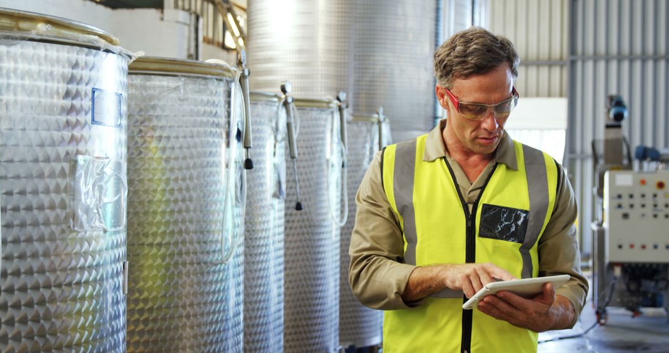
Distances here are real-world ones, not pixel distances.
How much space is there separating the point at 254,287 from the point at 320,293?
2.72 feet

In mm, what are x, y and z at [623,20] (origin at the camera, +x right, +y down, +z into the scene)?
(5235, -2830, 13299)

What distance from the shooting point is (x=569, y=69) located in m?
13.5

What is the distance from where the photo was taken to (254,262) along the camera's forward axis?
361 cm

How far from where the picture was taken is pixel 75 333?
2.00 meters

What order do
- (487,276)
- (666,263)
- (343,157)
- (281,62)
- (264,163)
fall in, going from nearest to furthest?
(487,276)
(264,163)
(343,157)
(281,62)
(666,263)

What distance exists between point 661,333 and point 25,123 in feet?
23.3

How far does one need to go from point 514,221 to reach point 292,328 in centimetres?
262

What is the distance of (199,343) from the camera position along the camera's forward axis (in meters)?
2.76

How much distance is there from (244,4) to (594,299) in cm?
569

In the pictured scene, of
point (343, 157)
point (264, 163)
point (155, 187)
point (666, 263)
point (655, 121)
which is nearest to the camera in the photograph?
point (155, 187)

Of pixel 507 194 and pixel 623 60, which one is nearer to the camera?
pixel 507 194

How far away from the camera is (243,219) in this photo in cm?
292

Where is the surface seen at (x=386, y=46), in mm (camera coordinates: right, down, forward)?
(396, -998, 5634)

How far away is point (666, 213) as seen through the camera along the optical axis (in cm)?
736

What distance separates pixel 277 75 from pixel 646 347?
4182mm

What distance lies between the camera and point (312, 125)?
4.24 m

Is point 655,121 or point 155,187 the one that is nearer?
point 155,187

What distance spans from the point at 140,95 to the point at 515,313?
1.51 metres

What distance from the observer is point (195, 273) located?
2729 mm

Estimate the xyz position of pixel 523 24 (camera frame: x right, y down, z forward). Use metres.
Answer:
(3.62, -2.92, 14.05)

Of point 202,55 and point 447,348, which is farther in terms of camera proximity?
point 202,55

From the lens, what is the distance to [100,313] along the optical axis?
2.10 meters
